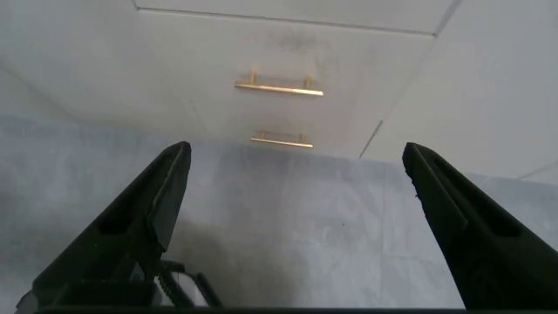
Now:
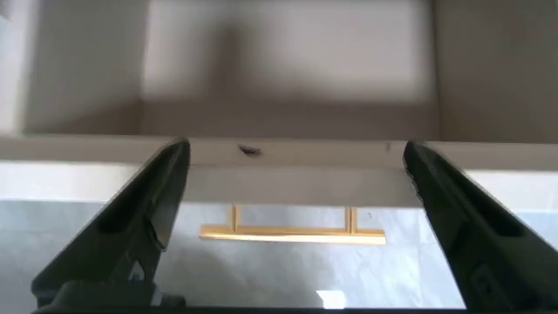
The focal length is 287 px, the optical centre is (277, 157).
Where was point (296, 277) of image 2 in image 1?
[277, 268]
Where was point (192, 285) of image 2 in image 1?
[192, 263]
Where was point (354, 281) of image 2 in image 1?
[326, 278]
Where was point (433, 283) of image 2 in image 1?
[393, 289]
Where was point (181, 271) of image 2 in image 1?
[186, 250]
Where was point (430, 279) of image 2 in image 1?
[390, 285]
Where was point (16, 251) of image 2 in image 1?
[63, 217]
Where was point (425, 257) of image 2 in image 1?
[387, 265]
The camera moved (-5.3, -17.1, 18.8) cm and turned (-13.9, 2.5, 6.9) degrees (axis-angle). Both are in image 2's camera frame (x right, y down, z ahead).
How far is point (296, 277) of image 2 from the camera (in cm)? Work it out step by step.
In image 1: (277, 268)
Lens distortion: small
Corrected for the turn = (277, 268) rotated by (13.9, -2.5, -6.9) degrees = (273, 194)
Parallax in y = 194 − 277 = -83 px
Pixels from centre = 194 − 157 = 37 px
Depth = (focal length × move down − pixels from centre × move ahead) / parallax = (287 × (-17.1) − 37 × 18.8) / (-83) = (-4907.7 − 695.6) / (-83) = -5603.3 / (-83) = 67.5 cm
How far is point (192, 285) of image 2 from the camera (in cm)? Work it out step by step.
In image 1: (192, 263)
Lens distortion: small
Corrected for the turn = (192, 263) rotated by (13.9, -2.5, -6.9) degrees = (193, 200)
Parallax in y = 200 − 285 = -85 px
Pixels from centre = 200 − 157 = 43 px
Depth = (focal length × move down − pixels from centre × move ahead) / parallax = (287 × (-17.1) − 43 × 18.8) / (-85) = (-4907.7 − 808.4) / (-85) = -5716.1 / (-85) = 67.2 cm
